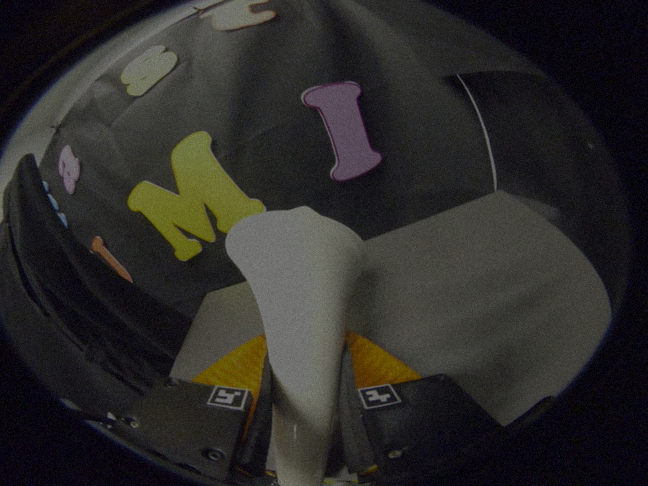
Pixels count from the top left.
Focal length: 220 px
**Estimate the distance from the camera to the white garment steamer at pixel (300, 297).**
12.2 centimeters

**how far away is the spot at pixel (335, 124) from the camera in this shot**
46.4 centimeters

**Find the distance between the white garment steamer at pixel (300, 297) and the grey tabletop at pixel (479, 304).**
15.7 centimeters

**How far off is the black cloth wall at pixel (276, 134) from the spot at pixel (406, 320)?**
48.8 centimeters

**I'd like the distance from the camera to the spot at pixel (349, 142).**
50.5 centimeters

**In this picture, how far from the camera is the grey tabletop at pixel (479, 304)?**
15.2 centimeters

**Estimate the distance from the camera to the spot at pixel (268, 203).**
52.1 centimeters

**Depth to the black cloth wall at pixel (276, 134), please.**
44.6 centimeters

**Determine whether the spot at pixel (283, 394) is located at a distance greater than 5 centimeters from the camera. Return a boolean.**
True

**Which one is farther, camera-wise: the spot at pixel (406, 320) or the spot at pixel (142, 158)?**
The spot at pixel (142, 158)

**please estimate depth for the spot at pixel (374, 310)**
19.8 centimeters

